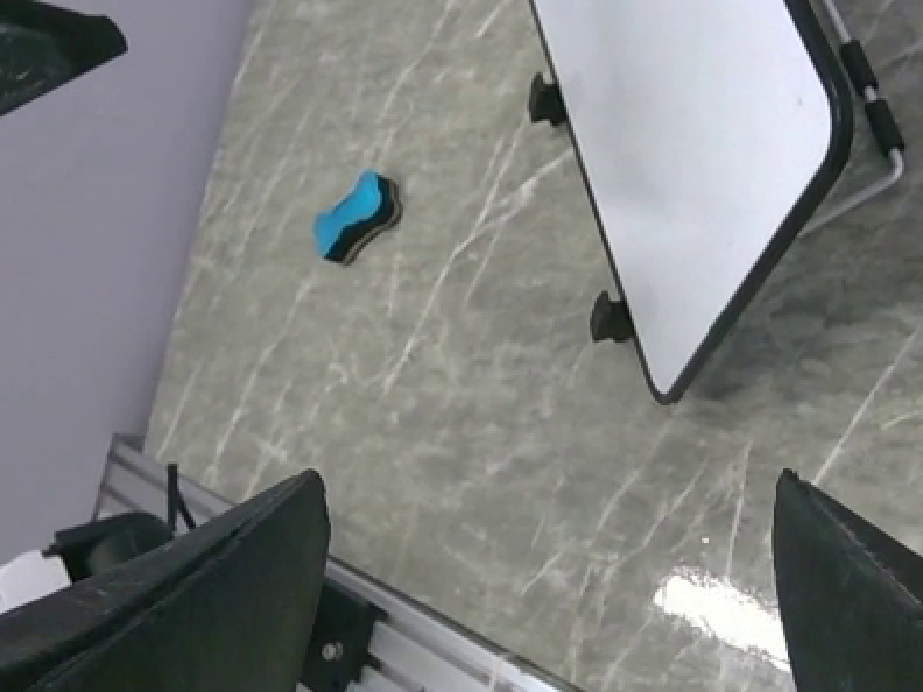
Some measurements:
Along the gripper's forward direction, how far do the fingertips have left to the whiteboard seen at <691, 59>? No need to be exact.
25 centimeters.

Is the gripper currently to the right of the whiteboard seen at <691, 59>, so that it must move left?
nope

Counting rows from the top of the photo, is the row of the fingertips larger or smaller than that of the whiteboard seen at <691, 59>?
Larger.

